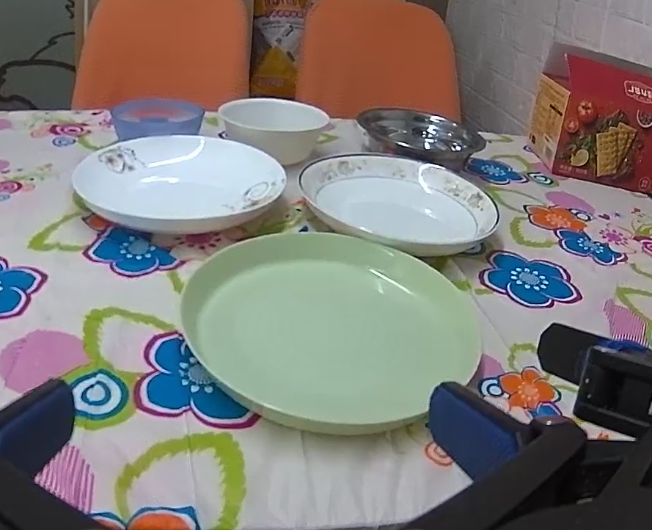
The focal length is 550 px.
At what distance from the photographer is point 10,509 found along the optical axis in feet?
0.195

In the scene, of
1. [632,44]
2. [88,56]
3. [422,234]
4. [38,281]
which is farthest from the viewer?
[88,56]

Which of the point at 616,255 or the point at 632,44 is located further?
the point at 632,44

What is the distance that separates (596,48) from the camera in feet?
2.833

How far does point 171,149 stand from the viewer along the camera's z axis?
50.2 cm

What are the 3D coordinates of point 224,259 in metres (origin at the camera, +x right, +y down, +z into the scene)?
(-0.067, -0.004, 0.359)

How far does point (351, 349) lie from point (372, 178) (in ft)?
0.799

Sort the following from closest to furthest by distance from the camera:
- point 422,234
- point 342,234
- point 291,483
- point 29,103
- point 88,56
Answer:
point 291,483
point 342,234
point 422,234
point 88,56
point 29,103

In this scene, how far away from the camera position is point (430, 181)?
0.523 meters

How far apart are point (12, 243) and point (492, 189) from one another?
0.480 m

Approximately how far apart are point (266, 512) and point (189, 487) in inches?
1.43

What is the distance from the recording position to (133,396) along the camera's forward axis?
265mm

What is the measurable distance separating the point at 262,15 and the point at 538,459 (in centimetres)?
146.3

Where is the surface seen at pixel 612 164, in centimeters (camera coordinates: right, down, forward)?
(38.3, -12.8, 64.3)

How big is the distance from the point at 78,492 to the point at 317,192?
33.4 cm

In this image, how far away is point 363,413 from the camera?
27.9 cm

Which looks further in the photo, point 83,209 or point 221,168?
point 221,168

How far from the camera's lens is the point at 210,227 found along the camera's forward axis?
0.384 metres

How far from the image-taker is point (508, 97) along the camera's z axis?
3.923 feet

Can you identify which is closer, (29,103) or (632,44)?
(632,44)

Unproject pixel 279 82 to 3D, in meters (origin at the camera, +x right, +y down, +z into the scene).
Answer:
(-0.117, -0.490, 1.411)

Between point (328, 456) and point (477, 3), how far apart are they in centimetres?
138.8

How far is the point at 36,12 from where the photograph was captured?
1352 millimetres
